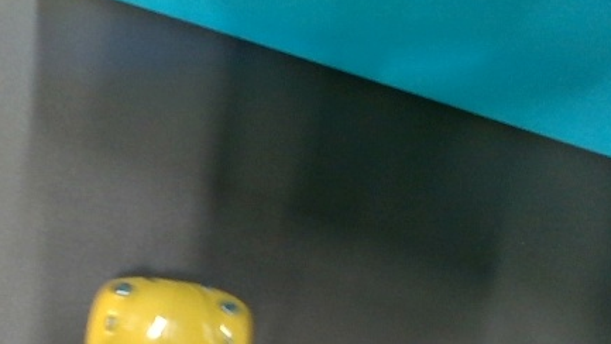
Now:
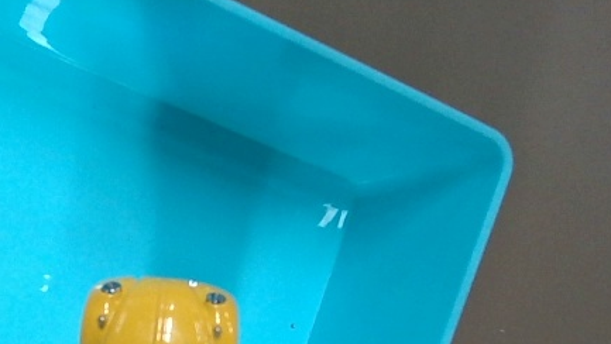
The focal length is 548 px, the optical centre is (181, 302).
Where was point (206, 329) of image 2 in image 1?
moved
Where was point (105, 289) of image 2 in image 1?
moved
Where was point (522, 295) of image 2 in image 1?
out of view
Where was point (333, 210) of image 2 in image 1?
out of view
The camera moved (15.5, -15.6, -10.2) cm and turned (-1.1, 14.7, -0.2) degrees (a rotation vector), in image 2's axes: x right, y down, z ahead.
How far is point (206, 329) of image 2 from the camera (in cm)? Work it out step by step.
Same point in image 1: it moved, so can't triangulate
Estimated depth ≈ 15.7 cm
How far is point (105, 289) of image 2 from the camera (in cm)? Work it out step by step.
Same point in image 1: it moved, so can't triangulate
Estimated depth ≈ 16.1 cm
